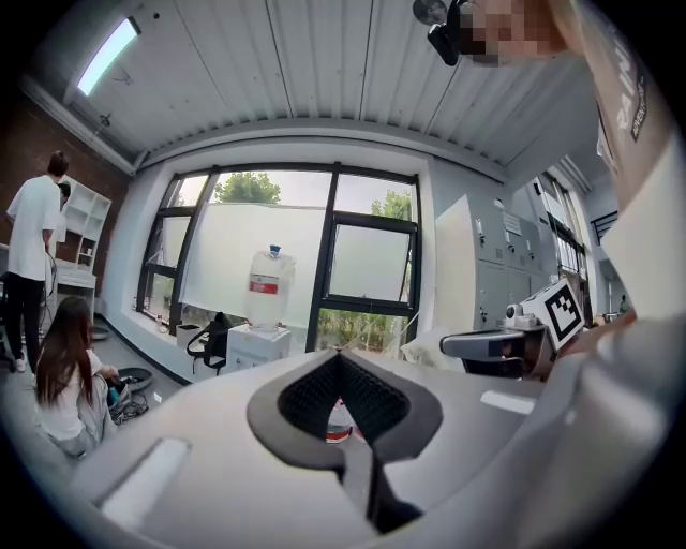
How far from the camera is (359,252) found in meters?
1.64

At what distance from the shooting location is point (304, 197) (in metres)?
1.69

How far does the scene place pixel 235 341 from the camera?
78.2 centimetres

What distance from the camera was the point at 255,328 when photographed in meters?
0.86

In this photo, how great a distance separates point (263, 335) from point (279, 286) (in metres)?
0.29

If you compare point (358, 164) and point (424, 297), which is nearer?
point (424, 297)

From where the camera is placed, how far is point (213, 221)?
1636 millimetres

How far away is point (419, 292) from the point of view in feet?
4.76

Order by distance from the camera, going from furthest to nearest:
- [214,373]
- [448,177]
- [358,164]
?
1. [358,164]
2. [448,177]
3. [214,373]

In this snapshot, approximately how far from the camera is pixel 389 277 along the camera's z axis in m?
1.66

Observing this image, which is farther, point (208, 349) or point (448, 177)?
point (448, 177)

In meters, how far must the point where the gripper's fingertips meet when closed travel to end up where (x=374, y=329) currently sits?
1.59

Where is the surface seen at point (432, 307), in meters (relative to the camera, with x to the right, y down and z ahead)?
(0.736, 0.274, 1.202)

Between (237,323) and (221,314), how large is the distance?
0.778ft

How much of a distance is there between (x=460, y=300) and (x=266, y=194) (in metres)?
2.15

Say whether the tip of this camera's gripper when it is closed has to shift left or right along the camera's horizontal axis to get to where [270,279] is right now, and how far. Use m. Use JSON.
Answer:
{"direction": "left", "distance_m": 0.414}

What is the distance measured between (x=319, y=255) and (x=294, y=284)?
0.39 meters

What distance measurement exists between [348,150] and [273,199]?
1.00 meters

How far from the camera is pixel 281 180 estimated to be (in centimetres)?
172.9

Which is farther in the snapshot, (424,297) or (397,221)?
(397,221)

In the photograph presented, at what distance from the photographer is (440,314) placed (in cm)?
109.2

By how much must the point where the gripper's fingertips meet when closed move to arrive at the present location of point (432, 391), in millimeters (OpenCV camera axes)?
(27, -8, -61)

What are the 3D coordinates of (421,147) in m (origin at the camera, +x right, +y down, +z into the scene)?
(0.865, -1.373, 1.385)

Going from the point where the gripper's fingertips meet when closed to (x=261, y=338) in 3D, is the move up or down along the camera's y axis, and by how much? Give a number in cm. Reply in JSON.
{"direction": "down", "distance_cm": 29.5}

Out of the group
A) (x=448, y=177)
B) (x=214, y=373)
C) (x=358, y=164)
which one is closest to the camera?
(x=214, y=373)

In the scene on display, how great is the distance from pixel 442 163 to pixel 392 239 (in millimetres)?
1090

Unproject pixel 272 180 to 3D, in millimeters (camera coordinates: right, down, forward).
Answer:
(-846, -1140, 1729)
